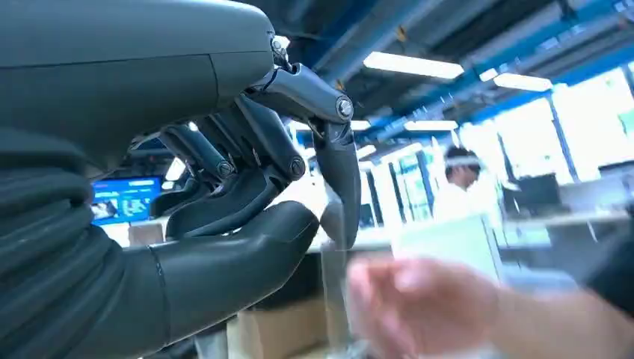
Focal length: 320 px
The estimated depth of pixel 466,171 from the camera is 79 in.
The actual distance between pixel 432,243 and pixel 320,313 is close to 17 in.
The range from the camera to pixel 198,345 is 29 in.
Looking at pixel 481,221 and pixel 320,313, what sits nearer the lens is pixel 481,221.
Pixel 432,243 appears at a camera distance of 18 in.
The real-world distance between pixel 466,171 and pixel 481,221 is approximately 64 in.
